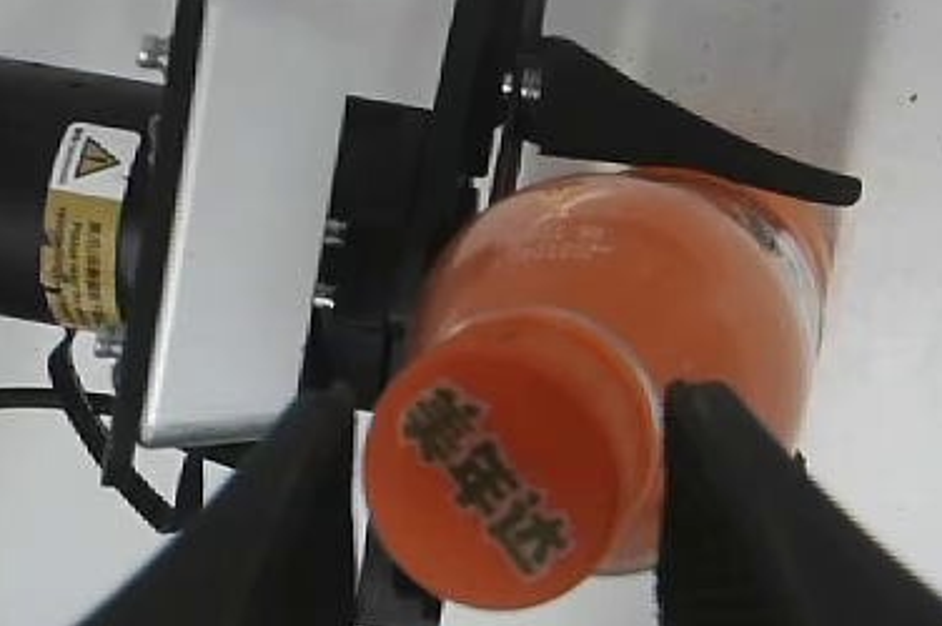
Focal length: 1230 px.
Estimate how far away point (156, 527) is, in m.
0.31
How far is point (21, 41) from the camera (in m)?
0.42
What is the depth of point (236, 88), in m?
0.18
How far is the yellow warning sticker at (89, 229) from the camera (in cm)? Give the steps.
True span ≈ 1.5 cm
Opposite edges: (43, 225), (120, 232)
Span in pixels = √((120 - 43)² + (232 - 225)²) = 77 px
Depth = focal length × true span / span in pixels = 1230 × 1.5 / 77 = 24.0 cm
